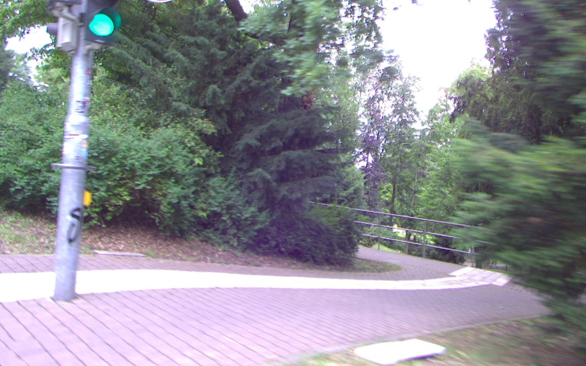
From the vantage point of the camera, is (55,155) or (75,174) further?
(55,155)

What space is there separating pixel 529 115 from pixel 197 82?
14596 millimetres

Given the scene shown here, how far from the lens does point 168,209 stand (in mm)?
7949

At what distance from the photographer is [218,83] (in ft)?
33.1

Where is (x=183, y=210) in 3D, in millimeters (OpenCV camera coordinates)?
(-1916, 459, 8269)

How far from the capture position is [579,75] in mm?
2877

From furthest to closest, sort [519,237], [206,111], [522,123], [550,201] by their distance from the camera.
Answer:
[522,123] → [206,111] → [519,237] → [550,201]

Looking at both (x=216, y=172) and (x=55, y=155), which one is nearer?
(x=55, y=155)

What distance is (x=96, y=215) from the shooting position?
7744mm

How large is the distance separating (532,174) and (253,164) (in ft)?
25.1

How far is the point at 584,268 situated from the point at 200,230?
23.4 ft

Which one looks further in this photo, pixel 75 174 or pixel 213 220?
pixel 213 220

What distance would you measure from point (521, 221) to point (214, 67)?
7034mm

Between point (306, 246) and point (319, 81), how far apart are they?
5.46 metres

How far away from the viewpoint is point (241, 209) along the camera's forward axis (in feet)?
30.1

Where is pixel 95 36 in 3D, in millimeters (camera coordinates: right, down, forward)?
(-1790, -1294, 4291)

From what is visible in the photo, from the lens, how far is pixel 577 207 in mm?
3052

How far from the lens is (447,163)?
102 ft

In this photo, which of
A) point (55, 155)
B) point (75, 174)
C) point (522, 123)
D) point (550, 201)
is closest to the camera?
point (550, 201)

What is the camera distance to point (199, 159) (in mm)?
8870

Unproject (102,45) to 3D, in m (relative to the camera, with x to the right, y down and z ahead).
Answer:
(-1.78, -1.25, 4.41)

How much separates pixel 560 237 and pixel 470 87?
1808 centimetres

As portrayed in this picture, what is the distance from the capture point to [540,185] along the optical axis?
283 cm
